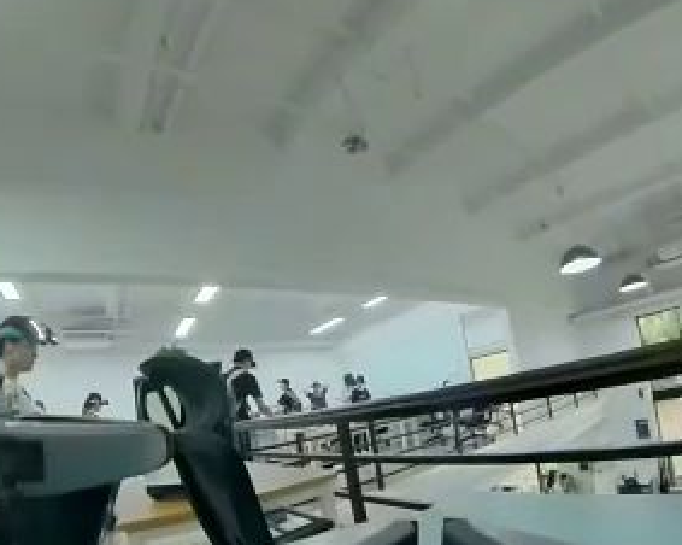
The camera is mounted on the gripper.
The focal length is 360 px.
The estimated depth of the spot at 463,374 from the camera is 509 centimeters.
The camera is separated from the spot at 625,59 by 267 centimeters.
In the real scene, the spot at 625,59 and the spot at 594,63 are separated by 32 centimeters, point to point.
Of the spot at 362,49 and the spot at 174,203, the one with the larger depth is the spot at 174,203.
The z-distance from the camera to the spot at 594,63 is 280 centimeters.
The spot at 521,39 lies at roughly 275 centimeters from the camera.
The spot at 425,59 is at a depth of 301 centimeters.
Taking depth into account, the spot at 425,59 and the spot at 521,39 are 85 centimeters apart.
